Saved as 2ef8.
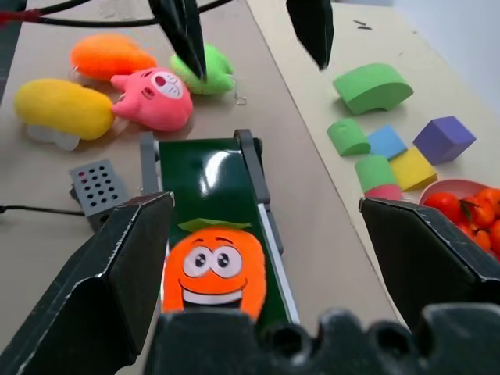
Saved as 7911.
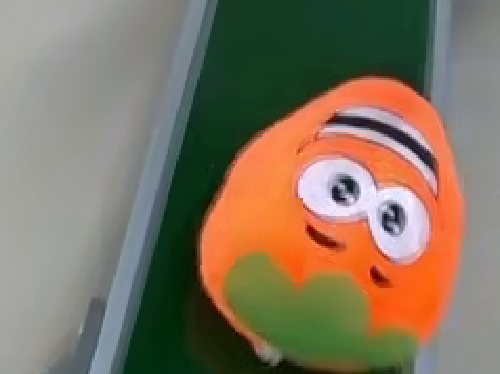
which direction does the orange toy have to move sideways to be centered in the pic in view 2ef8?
Right
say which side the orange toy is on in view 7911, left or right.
Right
